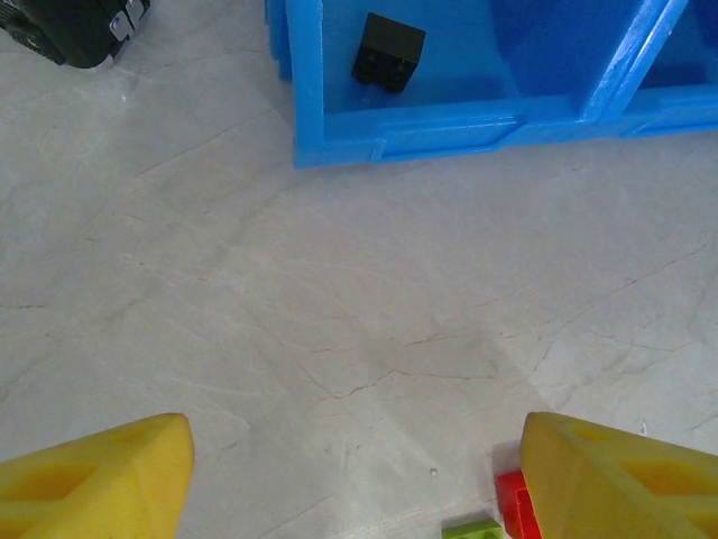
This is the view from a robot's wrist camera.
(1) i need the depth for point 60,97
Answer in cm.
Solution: Somewhere near 23.1 centimeters.
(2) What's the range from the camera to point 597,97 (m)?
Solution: 0.208 meters.
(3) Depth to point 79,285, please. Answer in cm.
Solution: 22.4 centimeters or so.
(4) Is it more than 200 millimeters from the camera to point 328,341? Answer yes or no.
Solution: Yes
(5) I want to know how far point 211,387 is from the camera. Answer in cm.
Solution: It's roughly 23.0 centimeters from the lens.
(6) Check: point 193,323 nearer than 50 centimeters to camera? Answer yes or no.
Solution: Yes
